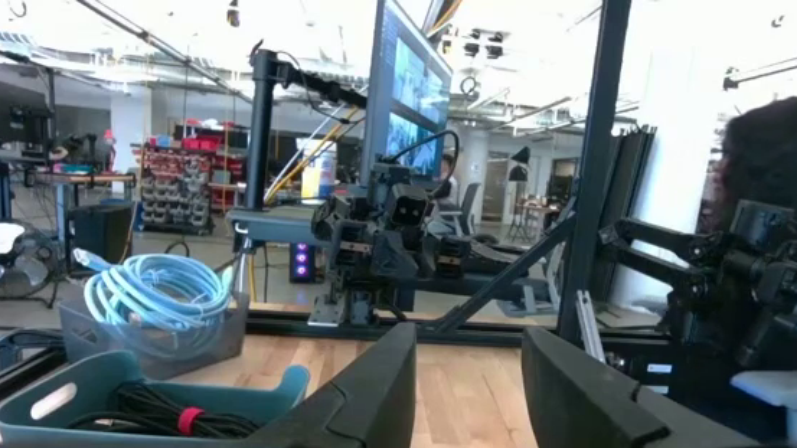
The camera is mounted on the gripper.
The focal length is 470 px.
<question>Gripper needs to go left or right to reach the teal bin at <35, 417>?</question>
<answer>left</answer>
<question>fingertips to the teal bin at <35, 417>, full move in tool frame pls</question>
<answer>309 millimetres left; 173 millimetres down; 192 millimetres forward</answer>
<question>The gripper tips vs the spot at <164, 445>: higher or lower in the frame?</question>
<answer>higher</answer>
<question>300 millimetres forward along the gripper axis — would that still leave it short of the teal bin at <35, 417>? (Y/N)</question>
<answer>N</answer>
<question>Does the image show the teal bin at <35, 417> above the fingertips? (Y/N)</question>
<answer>N</answer>
